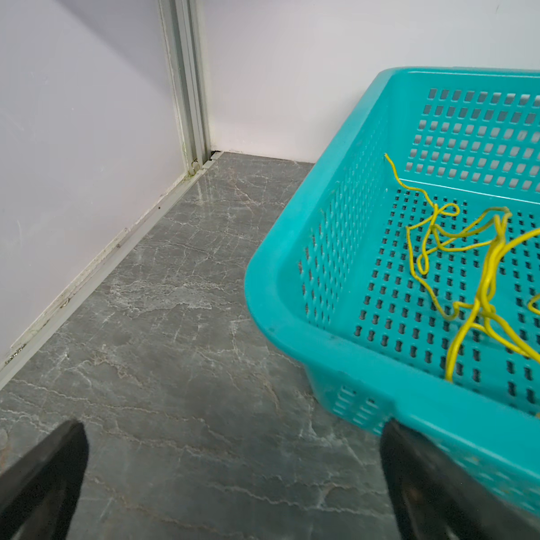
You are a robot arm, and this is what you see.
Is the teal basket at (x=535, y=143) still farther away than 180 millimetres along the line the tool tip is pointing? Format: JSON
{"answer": true}

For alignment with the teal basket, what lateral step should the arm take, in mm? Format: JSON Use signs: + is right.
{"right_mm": 289}

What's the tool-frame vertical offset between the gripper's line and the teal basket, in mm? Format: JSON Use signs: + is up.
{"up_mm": 57}

